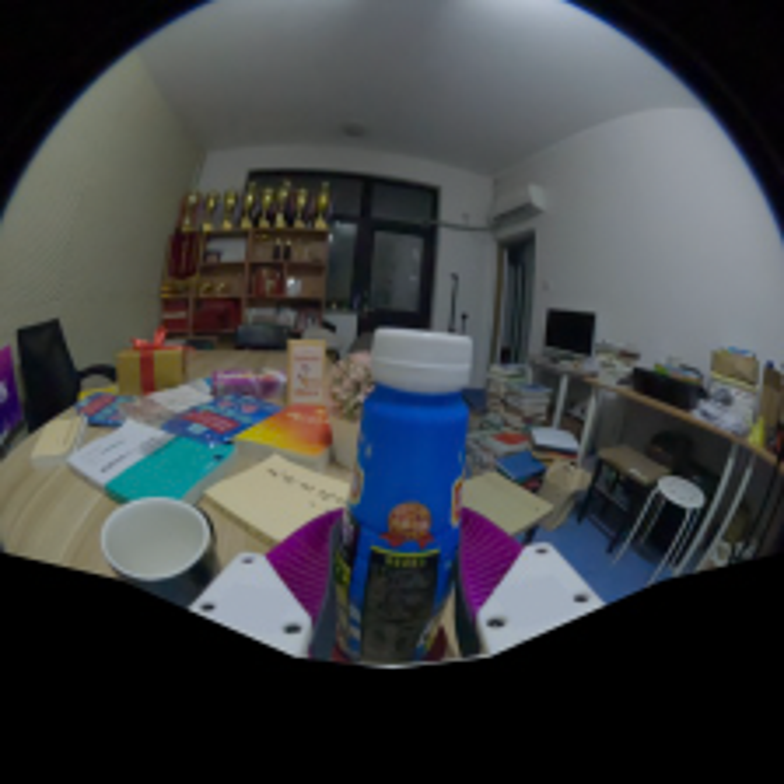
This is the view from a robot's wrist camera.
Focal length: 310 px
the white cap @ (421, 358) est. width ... 1.9 cm
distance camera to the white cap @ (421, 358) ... 9.4 cm
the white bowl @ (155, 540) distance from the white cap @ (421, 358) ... 19.6 cm
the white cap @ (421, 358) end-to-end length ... 3.2 cm
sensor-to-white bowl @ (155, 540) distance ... 12.9 cm
